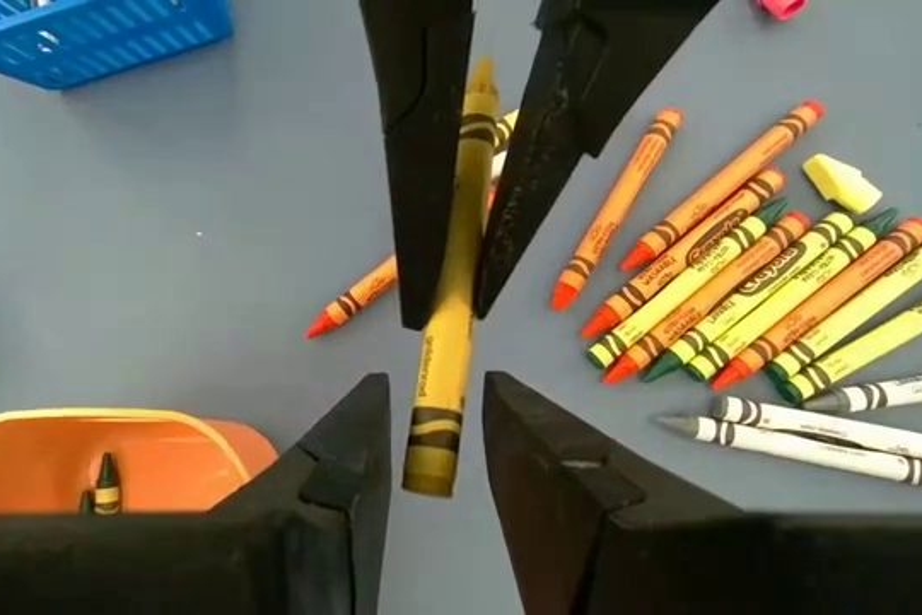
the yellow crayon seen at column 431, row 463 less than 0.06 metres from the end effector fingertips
Yep.

